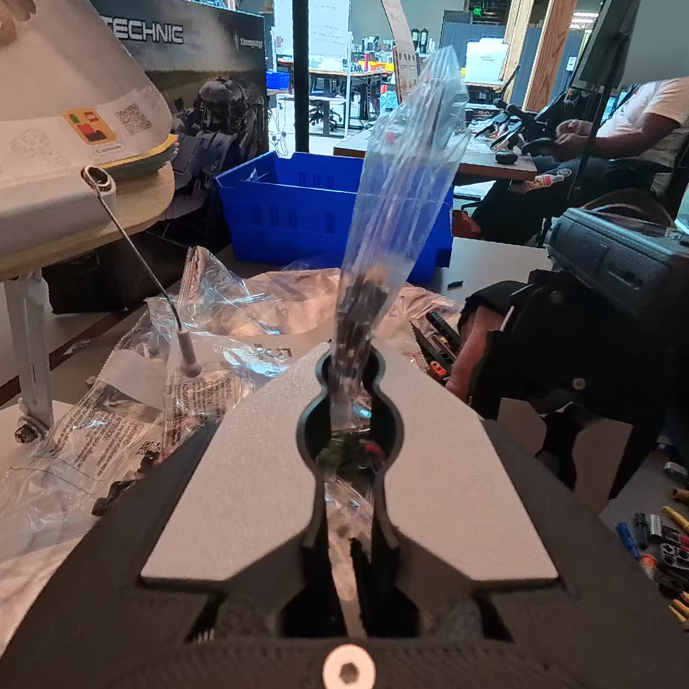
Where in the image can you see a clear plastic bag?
(399, 188)

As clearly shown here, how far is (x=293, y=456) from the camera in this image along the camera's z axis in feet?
0.274

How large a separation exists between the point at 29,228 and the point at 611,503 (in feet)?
1.138

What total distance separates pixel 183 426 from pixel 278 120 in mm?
4905

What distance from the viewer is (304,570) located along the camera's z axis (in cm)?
6.8

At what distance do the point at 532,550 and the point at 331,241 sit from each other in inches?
19.61

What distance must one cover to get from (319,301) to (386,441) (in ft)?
1.005

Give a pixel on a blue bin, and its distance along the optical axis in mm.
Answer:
[302, 210], 519 mm

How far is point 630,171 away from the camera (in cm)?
167.4

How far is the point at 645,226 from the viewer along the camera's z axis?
0.160 m

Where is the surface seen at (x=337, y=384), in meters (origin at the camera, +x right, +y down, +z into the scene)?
(-0.002, 0.012, 0.121)

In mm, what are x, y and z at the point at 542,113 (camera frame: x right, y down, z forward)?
(1210, -1392, 2679)

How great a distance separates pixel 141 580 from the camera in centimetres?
6.1

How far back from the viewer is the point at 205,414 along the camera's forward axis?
257 millimetres

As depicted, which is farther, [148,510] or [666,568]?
[666,568]

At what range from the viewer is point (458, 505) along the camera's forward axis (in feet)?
0.236

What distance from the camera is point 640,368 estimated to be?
19.3 centimetres
